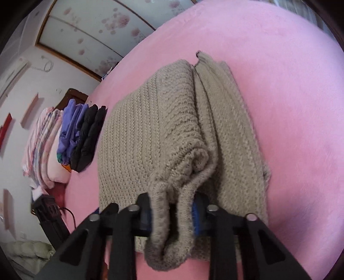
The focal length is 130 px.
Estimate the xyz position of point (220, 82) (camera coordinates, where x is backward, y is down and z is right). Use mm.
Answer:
(-163, -95, 69)

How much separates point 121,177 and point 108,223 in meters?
0.124

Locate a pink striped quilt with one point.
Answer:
(43,146)

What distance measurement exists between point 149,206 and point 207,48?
334 mm

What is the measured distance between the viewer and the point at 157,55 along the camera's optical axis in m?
0.428

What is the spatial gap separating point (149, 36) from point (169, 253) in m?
1.392

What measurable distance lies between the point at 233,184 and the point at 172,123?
0.089 meters

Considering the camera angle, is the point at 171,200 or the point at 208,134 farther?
the point at 208,134

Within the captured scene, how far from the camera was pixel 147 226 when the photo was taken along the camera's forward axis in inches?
2.85

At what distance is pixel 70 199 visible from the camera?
64.8 cm

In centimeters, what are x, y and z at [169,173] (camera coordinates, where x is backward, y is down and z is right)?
(-10.3, 2.0, -0.3)

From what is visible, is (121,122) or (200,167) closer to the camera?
(200,167)

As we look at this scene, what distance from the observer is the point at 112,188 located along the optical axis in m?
0.195

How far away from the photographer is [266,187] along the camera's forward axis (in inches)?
4.10

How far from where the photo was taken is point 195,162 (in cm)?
10.8

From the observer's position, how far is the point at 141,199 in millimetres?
92

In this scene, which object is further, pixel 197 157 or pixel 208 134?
pixel 208 134

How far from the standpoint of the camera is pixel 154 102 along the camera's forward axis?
0.188 meters
